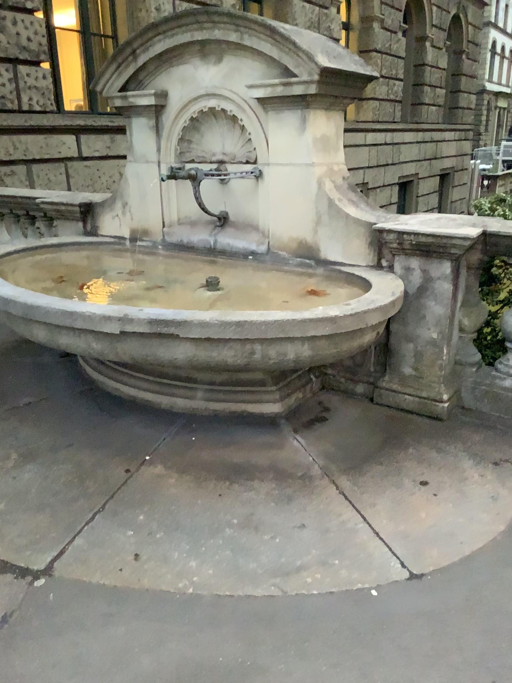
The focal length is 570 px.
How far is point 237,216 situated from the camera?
150 inches

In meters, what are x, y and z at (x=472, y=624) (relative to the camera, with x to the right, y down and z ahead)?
(0.71, 0.95, 1.85)

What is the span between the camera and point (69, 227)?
4582 mm

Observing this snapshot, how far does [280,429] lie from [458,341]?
3.78 feet

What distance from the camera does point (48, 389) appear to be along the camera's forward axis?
3578 mm

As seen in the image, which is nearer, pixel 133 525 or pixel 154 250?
pixel 133 525

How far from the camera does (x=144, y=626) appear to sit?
1853 millimetres

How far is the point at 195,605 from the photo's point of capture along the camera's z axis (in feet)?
6.35

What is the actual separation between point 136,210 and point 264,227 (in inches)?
44.1

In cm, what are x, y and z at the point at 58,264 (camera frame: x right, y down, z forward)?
(-160, -57, 461)

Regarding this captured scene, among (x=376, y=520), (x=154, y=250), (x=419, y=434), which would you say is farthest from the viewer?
(x=154, y=250)

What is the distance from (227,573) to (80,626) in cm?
52

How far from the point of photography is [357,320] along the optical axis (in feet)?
8.49

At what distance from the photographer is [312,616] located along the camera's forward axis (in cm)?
189

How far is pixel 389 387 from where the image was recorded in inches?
130

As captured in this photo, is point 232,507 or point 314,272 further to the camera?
point 314,272

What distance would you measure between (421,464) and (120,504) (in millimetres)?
1433

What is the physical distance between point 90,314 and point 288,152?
1568mm

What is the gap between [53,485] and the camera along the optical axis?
2602 millimetres

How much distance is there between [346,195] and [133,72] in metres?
1.66

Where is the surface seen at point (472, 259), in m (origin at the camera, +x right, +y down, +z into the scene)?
(1.19, -0.41, 3.10)

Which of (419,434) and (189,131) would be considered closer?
(419,434)

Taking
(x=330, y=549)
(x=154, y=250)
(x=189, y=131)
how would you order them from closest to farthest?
1. (x=330, y=549)
2. (x=189, y=131)
3. (x=154, y=250)
